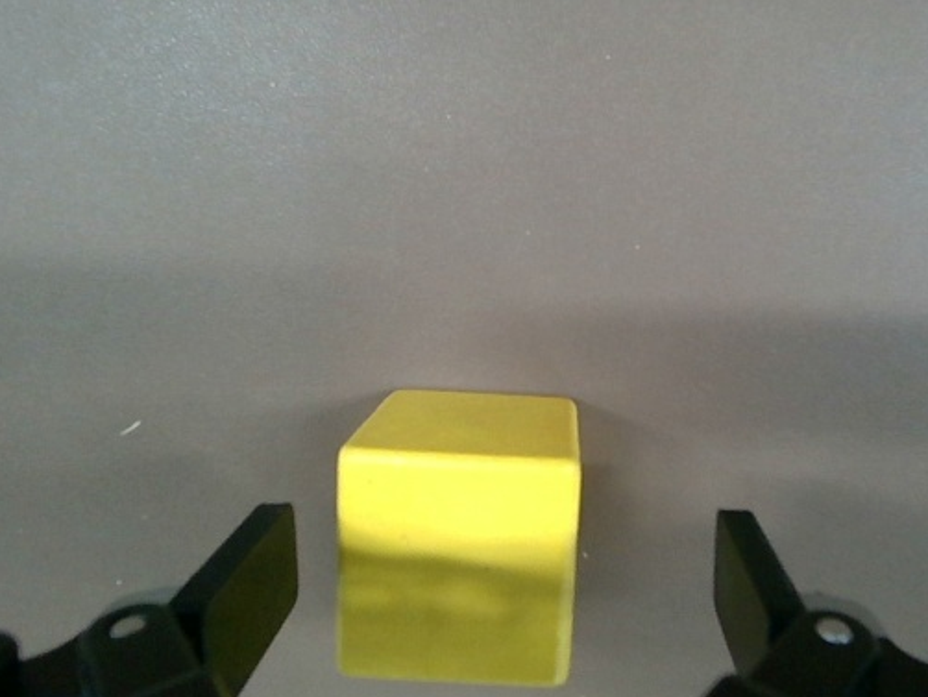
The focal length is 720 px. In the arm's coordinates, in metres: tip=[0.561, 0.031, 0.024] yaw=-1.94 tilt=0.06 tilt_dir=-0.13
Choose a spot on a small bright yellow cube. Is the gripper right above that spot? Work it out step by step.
Small bright yellow cube: pixel (459, 533)
Going straight down, the gripper lands at: (512, 527)
Offset right in the picture ≈ -0.010 m
Offset up in the picture ≈ 0.006 m
Picture right, in the arm's axes = (cos(yaw), sin(yaw)) = (cos(-1.94), sin(-1.94)) = (-0.361, -0.933)
Picture up, in the arm's axes = (-sin(yaw), cos(yaw)) = (0.933, -0.361)
Move = offset right * picture right + offset up * picture up = -0.010 * (-0.361, -0.933) + 0.006 * (0.933, -0.361) = (0.009, 0.007) m
Goal = tip + move = (0.561, 0.031) + (0.009, 0.007) = (0.570, 0.038) m
Length of the move = sqrt(0.009^2 + 0.007^2) = 0.011 m
Lined up (within 0.02 m)? 0.011 < 0.02, so yes
